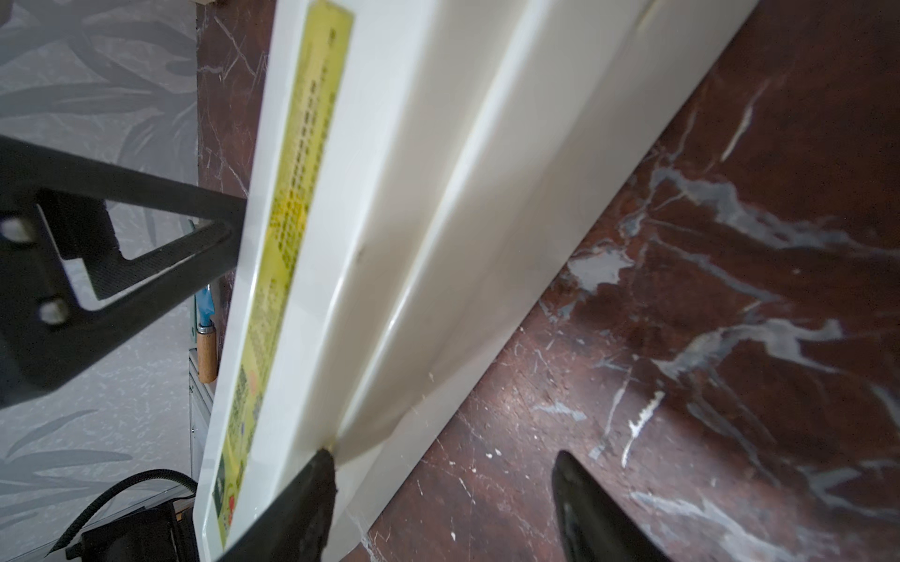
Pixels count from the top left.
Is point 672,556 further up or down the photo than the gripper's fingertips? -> Down
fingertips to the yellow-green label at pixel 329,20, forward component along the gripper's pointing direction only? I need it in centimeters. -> ~1.7 cm
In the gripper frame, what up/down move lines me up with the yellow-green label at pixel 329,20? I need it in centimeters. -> Up: 10.3 cm
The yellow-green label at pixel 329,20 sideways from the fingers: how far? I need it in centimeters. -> Left: 2.7 cm
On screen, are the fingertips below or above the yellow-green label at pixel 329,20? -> Below
